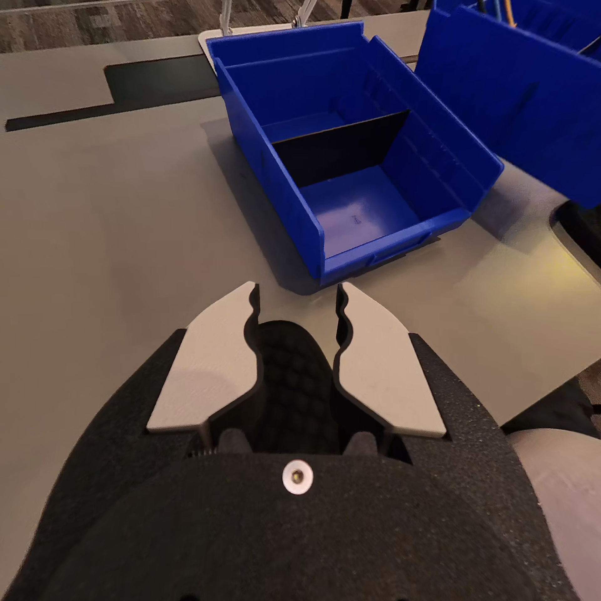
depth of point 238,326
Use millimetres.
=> 94 millimetres
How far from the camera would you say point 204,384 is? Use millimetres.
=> 72 millimetres
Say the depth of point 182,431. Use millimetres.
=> 61 millimetres
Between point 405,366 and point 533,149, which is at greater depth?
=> point 533,149
